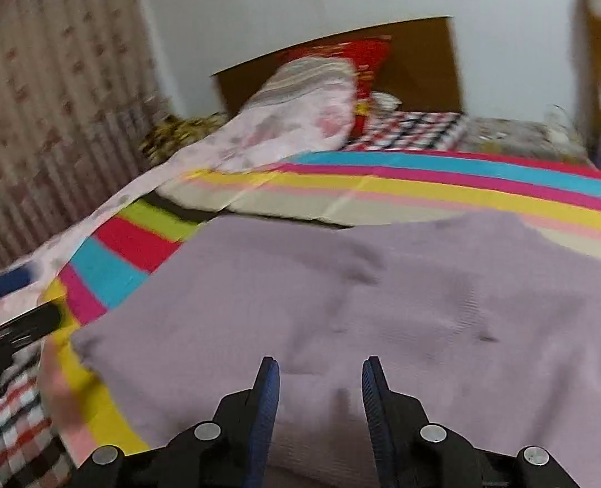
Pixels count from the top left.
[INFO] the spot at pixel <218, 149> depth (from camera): 147.0 centimetres
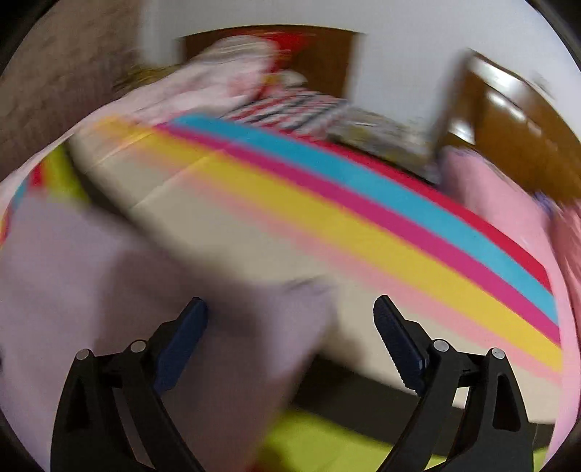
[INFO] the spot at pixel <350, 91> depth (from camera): 106.4 centimetres
